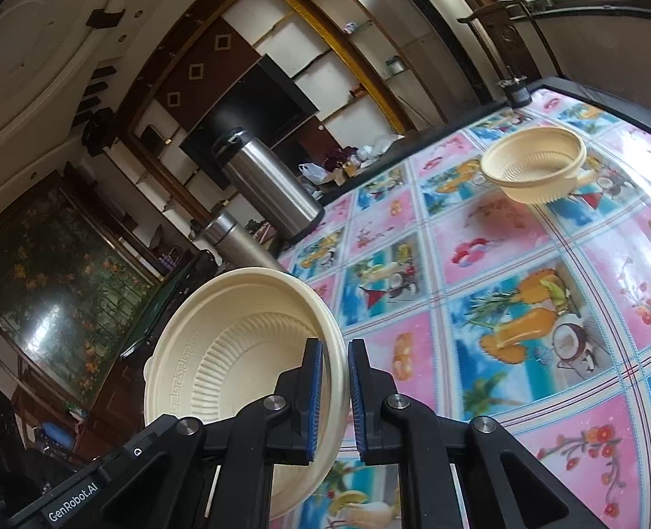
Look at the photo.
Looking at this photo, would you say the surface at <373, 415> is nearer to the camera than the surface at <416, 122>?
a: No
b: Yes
b
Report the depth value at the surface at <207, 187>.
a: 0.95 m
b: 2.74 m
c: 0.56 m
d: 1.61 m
b
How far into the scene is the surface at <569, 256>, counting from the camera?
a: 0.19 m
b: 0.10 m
a
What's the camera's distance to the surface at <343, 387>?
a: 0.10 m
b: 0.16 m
a
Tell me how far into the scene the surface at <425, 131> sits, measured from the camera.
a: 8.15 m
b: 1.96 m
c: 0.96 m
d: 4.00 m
b
